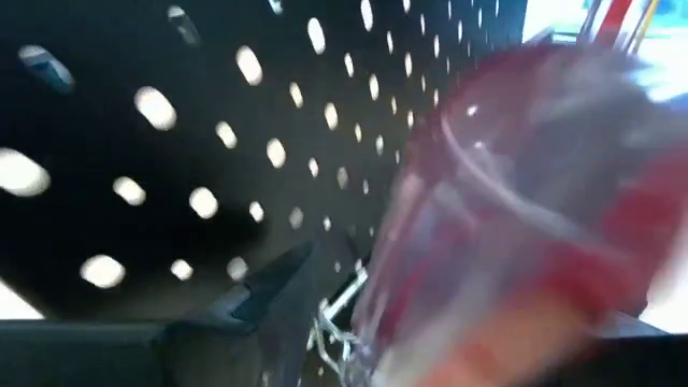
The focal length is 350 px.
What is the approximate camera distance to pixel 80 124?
0.231ft

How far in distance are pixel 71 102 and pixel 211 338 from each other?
58mm

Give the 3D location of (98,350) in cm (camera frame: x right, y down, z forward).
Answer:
(-2.6, 1.6, 3.6)

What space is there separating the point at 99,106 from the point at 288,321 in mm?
61

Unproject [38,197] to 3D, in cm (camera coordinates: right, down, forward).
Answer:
(-6.2, 0.0, 6.9)

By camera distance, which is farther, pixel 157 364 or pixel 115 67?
pixel 115 67

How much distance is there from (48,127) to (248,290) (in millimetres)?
50

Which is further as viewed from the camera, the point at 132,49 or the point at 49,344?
the point at 132,49

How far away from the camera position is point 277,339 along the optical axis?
6.9 cm

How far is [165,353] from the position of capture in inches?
1.41

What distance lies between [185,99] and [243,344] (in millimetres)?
61

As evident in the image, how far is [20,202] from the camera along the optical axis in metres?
0.067

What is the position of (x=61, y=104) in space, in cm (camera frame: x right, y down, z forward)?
(-5.6, -1.8, 6.7)

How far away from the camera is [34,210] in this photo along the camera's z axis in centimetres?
6.9

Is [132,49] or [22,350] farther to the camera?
[132,49]

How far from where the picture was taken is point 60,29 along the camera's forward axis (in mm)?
64

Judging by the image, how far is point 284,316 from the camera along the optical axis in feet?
0.238

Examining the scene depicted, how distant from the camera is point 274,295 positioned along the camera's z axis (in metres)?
0.070

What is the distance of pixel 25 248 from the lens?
0.229 feet

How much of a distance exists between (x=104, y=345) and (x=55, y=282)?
0.183 feet

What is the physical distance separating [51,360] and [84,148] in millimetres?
51
